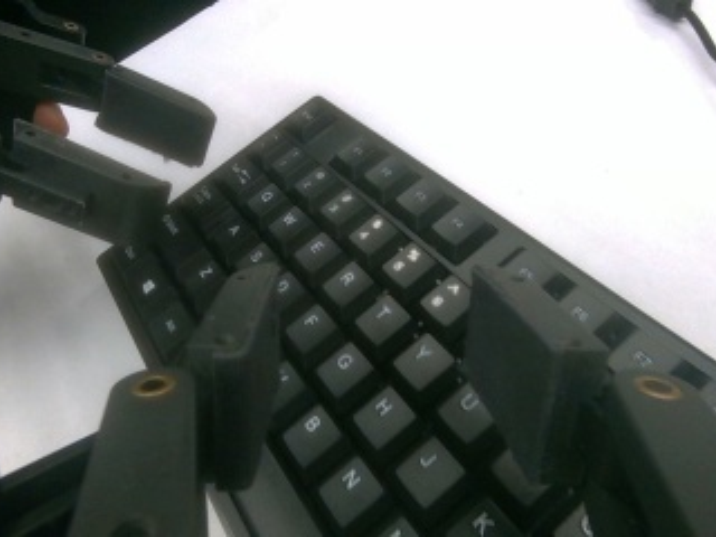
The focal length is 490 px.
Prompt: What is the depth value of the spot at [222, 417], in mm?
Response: roughly 68 mm

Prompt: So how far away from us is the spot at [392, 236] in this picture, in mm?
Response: roughly 169 mm

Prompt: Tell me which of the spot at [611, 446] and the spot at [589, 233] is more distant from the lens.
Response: the spot at [589, 233]

